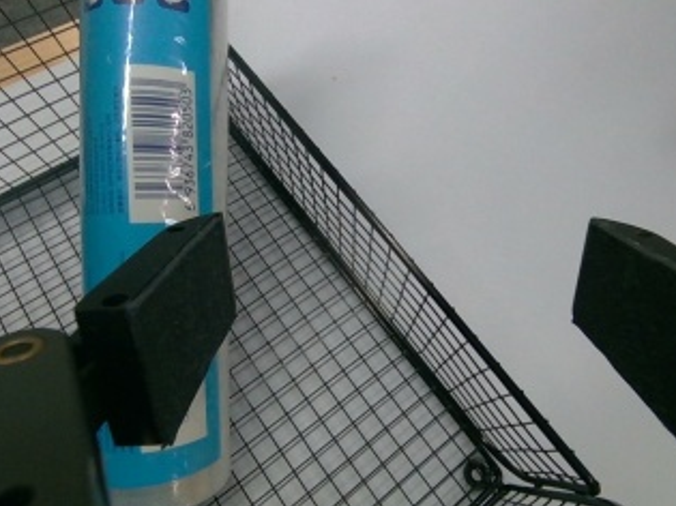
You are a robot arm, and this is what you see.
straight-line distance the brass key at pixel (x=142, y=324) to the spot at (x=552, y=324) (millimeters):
not in view
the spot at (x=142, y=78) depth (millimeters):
182
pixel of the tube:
(x=153, y=191)
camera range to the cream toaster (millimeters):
no cream toaster in view
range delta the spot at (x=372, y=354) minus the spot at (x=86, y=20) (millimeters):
83
